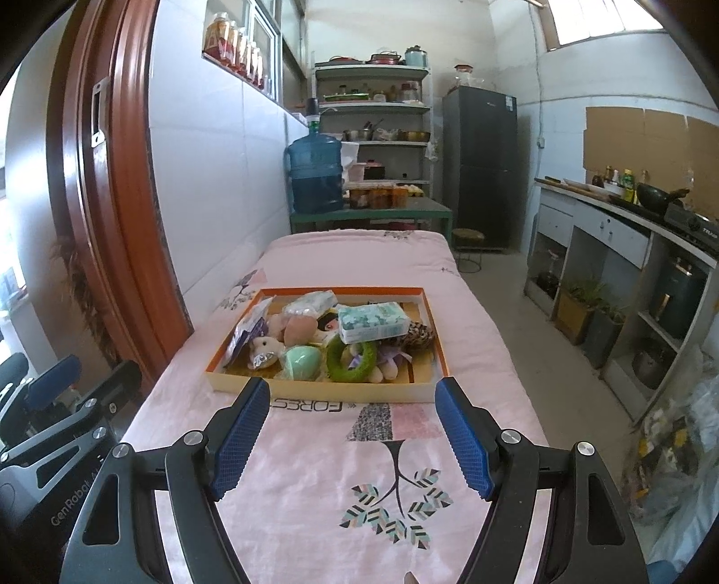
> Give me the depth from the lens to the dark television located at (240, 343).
dark television not visible
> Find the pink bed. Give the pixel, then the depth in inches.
(360, 458), 9.7 inches
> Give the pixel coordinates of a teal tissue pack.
(373, 321)
